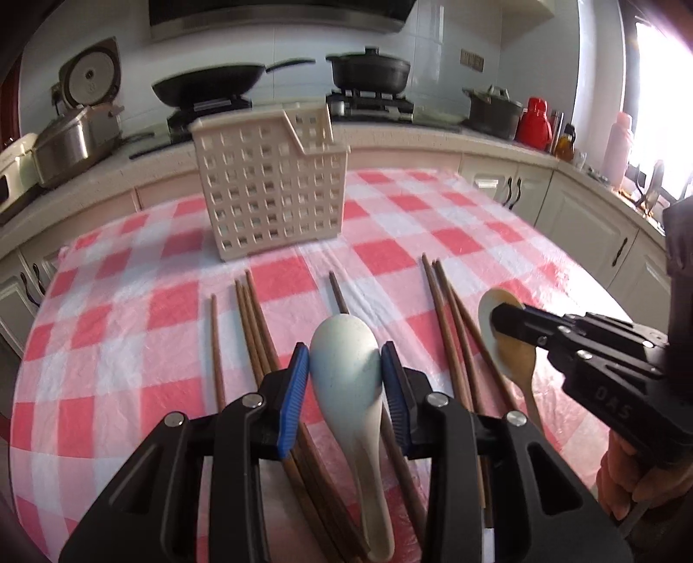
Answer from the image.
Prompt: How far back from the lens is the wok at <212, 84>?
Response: 430 mm

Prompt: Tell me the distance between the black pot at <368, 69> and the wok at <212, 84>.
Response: 404 mm

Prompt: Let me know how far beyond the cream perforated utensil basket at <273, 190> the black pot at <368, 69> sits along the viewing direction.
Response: 303 mm

